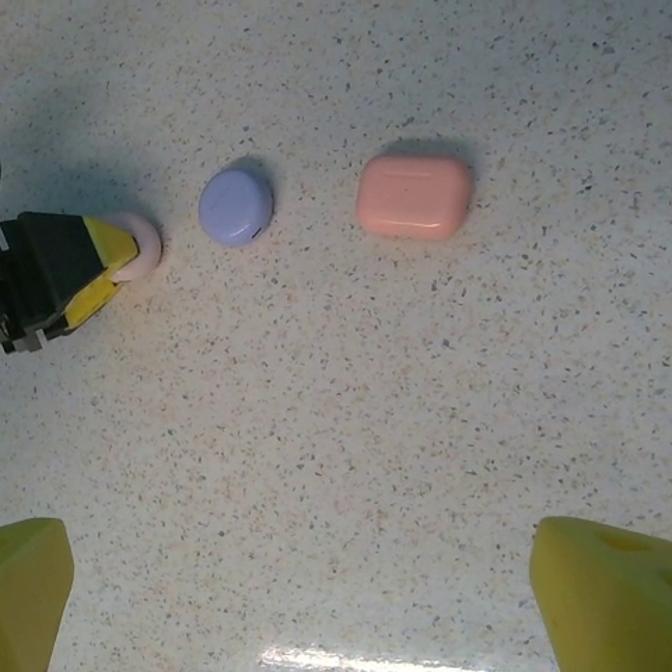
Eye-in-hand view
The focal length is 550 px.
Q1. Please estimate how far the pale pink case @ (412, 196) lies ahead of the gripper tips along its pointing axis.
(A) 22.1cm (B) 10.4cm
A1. (A)

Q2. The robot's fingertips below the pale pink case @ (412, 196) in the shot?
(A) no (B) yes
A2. (B)

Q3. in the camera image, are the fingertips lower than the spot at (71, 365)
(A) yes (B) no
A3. (A)

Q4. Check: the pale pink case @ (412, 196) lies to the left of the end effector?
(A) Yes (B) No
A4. (B)

